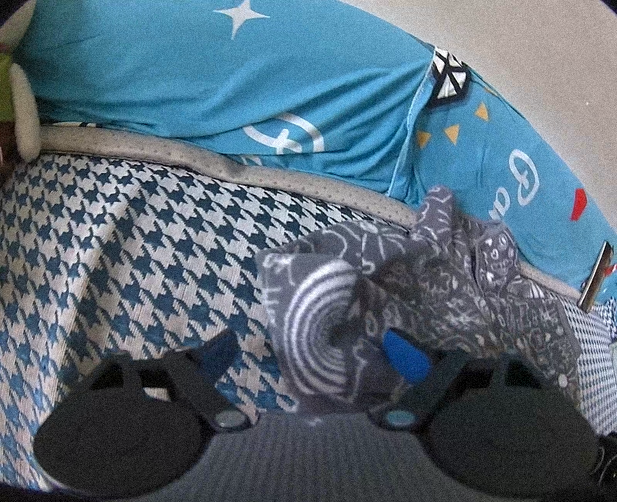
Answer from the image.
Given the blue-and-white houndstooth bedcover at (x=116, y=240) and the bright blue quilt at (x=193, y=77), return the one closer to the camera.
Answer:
The blue-and-white houndstooth bedcover.
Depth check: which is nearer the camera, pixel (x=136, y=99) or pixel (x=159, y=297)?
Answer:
Pixel (x=159, y=297).
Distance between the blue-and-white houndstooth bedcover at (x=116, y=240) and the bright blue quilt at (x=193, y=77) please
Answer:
Around 150 millimeters.
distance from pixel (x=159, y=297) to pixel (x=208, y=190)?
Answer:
Around 100 millimeters.
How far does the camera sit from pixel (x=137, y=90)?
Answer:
Around 188 millimeters.
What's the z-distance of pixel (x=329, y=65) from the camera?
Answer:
Around 200 millimeters.
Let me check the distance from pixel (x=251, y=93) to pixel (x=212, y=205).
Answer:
Around 102 millimeters.
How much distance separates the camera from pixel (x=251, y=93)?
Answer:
Around 208 millimeters.
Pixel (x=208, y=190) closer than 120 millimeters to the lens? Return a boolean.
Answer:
False
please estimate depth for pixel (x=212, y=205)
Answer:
Around 207 millimeters.
